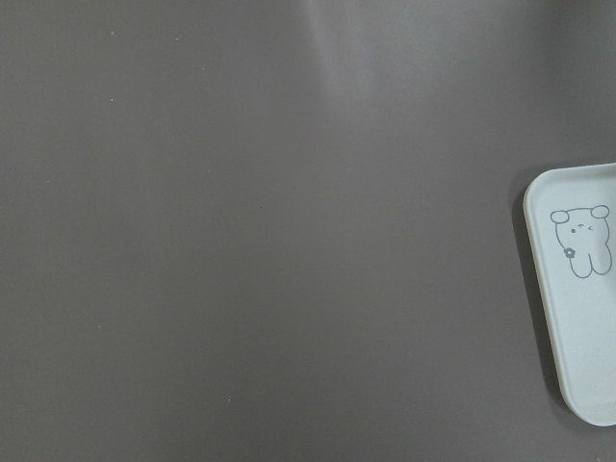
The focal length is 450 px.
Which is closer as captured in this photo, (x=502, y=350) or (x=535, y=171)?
(x=502, y=350)

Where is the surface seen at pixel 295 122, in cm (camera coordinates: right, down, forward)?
(-1.1, -9.7, 39.0)

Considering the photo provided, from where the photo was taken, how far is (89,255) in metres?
0.351

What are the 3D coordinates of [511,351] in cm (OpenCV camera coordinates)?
(17.3, 10.1, 38.1)

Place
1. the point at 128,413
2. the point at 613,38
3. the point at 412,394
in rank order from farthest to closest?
the point at 613,38 > the point at 412,394 > the point at 128,413

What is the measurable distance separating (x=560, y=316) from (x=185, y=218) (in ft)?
1.090

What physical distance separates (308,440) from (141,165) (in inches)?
10.17

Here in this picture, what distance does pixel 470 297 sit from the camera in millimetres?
384

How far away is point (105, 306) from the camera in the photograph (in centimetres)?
34.6

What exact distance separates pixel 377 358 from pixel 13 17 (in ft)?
1.371

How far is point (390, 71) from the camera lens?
410 millimetres

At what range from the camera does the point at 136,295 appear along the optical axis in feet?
1.150

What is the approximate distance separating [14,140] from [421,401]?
39.1cm

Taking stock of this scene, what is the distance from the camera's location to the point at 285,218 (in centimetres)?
37.6

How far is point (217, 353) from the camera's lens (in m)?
0.351

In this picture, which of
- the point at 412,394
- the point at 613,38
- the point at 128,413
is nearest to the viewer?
the point at 128,413

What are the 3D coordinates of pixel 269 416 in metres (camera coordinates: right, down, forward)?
(-0.031, 0.143, 0.350)

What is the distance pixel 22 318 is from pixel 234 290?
159 mm

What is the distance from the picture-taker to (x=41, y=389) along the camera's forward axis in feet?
1.087

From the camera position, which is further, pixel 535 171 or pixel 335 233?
pixel 535 171

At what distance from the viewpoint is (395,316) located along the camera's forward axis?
1.229ft

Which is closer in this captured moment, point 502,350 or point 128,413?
point 128,413

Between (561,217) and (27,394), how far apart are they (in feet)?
1.521
